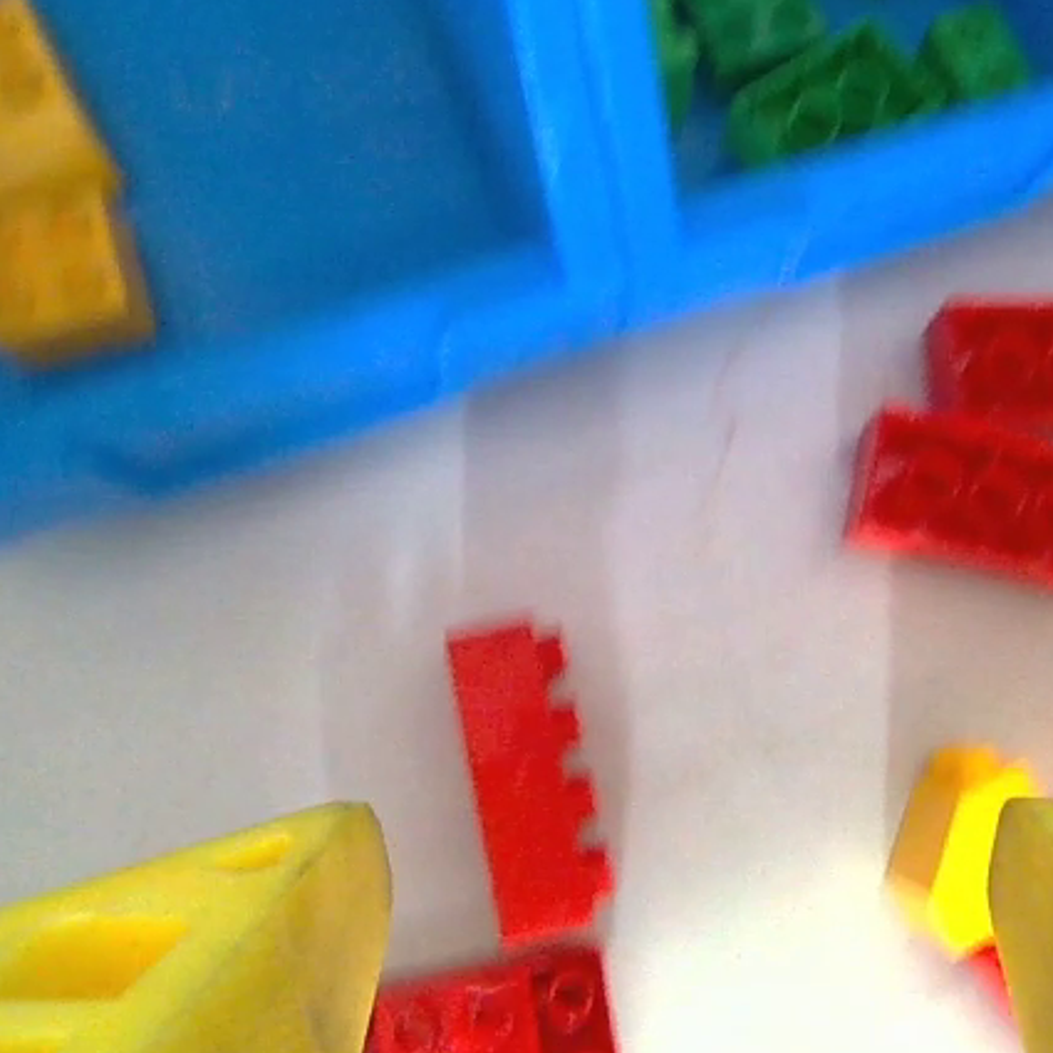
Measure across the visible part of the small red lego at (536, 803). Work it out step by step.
True size ~ 6.2 cm
Opposite edges: (503, 625), (561, 934)
Size in the image = sqrt((561 - 503)**2 + (934 - 625)**2) = 314 px
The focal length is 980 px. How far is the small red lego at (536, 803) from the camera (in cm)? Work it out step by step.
Distance = focal length * true size / size in the image = 980 * 6.2 / 314 = 19.4 cm
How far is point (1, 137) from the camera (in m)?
0.230
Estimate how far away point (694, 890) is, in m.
0.225
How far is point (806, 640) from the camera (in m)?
0.242
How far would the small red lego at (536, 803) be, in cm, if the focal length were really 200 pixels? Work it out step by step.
Distance = focal length * true size / size in the image = 200 * 6.2 / 314 = 3.9 cm
